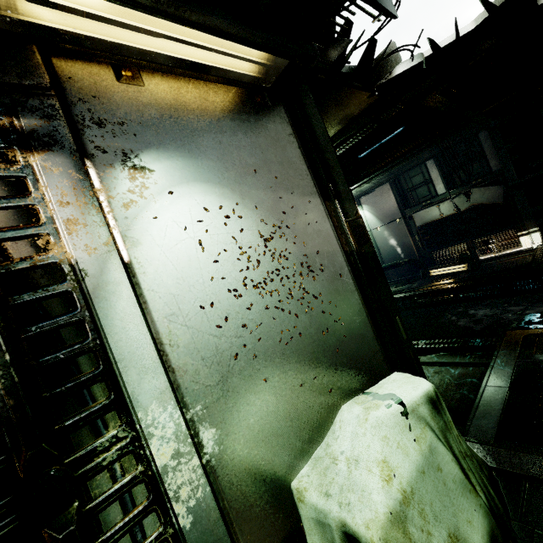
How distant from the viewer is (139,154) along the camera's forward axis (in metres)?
1.41

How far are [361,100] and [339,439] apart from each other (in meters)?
4.46

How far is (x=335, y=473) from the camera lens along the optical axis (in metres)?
1.12

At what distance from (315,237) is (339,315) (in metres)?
0.62

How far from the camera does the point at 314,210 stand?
2.16 meters

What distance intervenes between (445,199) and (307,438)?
39.6ft

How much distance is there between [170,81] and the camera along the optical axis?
164cm

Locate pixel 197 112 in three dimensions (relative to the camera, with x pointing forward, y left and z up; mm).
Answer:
(1701, 465, 997)

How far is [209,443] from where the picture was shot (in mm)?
1267

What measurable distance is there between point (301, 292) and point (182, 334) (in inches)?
33.6

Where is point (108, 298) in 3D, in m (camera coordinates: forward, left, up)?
(1.14, 0.69, -0.11)

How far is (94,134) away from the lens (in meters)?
1.30

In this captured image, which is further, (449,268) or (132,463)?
(449,268)

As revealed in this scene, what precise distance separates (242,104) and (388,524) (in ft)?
7.84

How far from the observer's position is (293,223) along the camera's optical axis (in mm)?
1820

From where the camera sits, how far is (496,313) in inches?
278

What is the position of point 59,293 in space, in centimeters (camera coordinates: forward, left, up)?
(107, 84, -9)

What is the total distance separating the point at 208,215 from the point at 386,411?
1333 mm

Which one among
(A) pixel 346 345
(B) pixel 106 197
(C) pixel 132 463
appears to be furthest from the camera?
(A) pixel 346 345

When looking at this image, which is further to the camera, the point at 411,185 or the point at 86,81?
the point at 411,185

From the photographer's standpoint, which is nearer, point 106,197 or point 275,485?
point 106,197

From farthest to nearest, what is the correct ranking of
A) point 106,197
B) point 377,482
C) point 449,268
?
point 449,268 → point 106,197 → point 377,482

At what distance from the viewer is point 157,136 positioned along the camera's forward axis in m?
1.50
